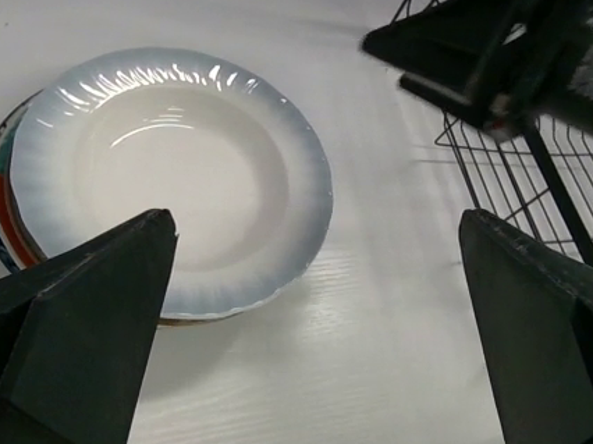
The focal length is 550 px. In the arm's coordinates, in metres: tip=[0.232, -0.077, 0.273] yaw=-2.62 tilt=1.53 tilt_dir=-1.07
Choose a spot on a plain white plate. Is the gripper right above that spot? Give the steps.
Plain white plate: at (139, 130)
Where the gripper would land: (147, 407)
Gap right in the picture ~ -0.047 m
Gap up in the picture ~ 0.178 m
Picture right, in the arm's axes = (cos(yaw), sin(yaw)) = (cos(-2.62), sin(-2.62)) = (-0.867, -0.498)
Picture up, in the arm's axes = (-sin(yaw), cos(yaw)) = (0.498, -0.867)
Move = gap right * picture right + gap up * picture up = -0.047 * (-0.867, -0.498) + 0.178 * (0.498, -0.867) = (0.129, -0.131) m
Goal = tip + move = (0.232, -0.077) + (0.129, -0.131) = (0.361, -0.208) m
Length of the move = sqrt(0.129**2 + (-0.131)**2) = 0.184 m
Lined up (within 0.02 m)? 0.184 >= 0.02, so no
